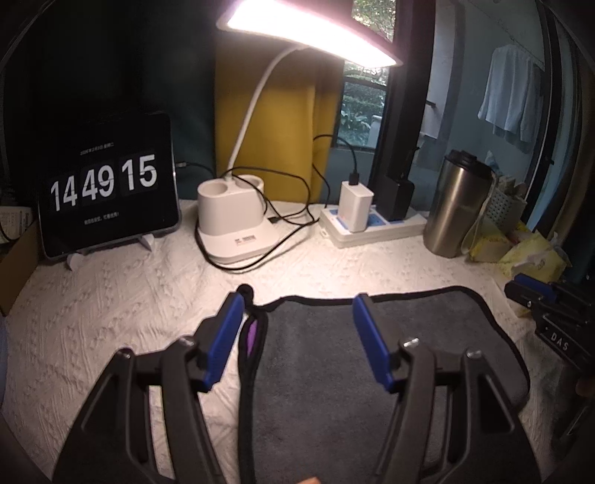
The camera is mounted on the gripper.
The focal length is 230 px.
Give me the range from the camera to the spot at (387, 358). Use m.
0.066 m
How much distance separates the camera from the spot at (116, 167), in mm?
238 mm
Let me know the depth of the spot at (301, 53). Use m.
0.204 m
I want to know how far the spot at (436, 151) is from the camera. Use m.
1.797 m
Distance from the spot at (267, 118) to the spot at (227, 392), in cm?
30.1 cm
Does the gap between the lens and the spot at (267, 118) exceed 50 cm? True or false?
false
